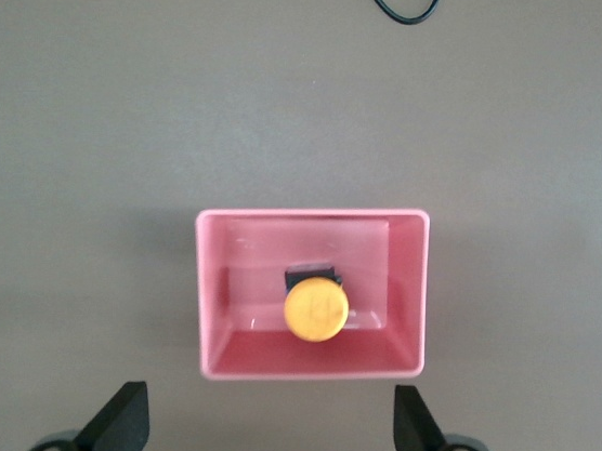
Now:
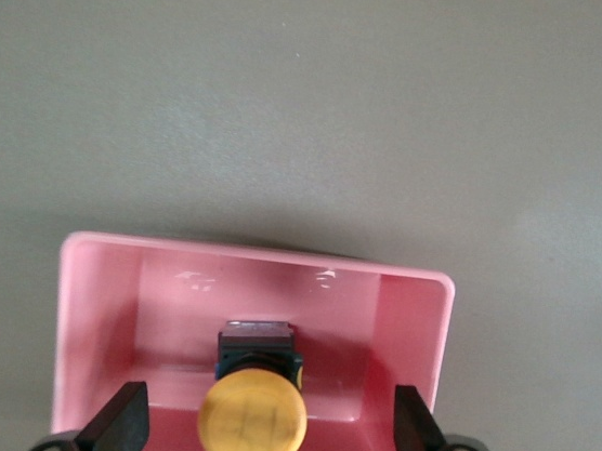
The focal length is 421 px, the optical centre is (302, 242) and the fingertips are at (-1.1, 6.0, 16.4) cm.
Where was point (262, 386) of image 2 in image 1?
[319, 285]
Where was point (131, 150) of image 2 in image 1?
[212, 160]
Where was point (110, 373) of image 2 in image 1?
[221, 304]
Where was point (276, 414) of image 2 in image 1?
[329, 301]
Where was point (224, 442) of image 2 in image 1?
[302, 322]
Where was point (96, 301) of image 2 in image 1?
[213, 255]
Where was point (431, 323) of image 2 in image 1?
[418, 245]
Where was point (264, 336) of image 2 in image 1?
[314, 270]
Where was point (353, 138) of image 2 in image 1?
[358, 133]
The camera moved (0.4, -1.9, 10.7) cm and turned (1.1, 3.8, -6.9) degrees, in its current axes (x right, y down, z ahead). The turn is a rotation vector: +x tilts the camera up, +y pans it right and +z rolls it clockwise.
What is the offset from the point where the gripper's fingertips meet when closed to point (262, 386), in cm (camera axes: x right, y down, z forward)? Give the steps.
Match in image 1: (319, 285)
Lens distortion: small
Without the rotation = (319, 285) rotated by (-1.1, -3.8, 6.9) degrees = (285, 293)
Parallax in y = 293 - 386 = -93 px
Pixels from centre = 293 - 242 = 51 px
Depth = (focal length · move down - pixels from centre · move ahead) / parallax = (421 · (-1.9) - 51 · 10.7) / (-93) = (-799.9 - 545.7) / (-93) = -1345.6 / (-93) = 14.5 cm
Right of the camera = (x - centre x) · depth / focal length = (262 - 302) · 14.5 / 421 = -1.4 cm
Down from the camera = (y - centre y) · depth / focal length = (386 - 242) · 14.5 / 421 = 5.0 cm
From the fingertips = (right, down, depth) - fingertips = (-1.4, 5.0, 14.5) - (-1.1, 6.0, 16.4) = (-0.3, -1.0, -1.9) cm
Is that point where the fingertips would close? maybe
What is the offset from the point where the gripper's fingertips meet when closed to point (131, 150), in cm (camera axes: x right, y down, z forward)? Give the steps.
Match in image 1: (212, 160)
Lens distortion: small
Without the rotation = (212, 160) rotated by (-1.1, -3.8, 6.9) degrees = (193, 155)
Parallax in x = 193 - 131 = 62 px
Pixels from centre = 193 - 302 = -109 px
Depth = (focal length · move right - pixels from centre · move ahead) / parallax = (421 · 0.4 - (-109) · 10.7) / 62 = (168.4 - (-1166.3)) / 62 = 1334.7 / 62 = 21.5 cm
Right of the camera = (x - centre x) · depth / focal length = (131 - 302) · 21.5 / 421 = -8.7 cm
Down from the camera = (y - centre y) · depth / focal length = (150 - 242) · 21.5 / 421 = -4.7 cm
From the fingertips = (right, down, depth) - fingertips = (-8.7, -4.7, 21.5) - (-1.1, 6.0, 16.4) = (-7.6, -10.7, 5.1) cm
Is that point where the fingertips would close? no
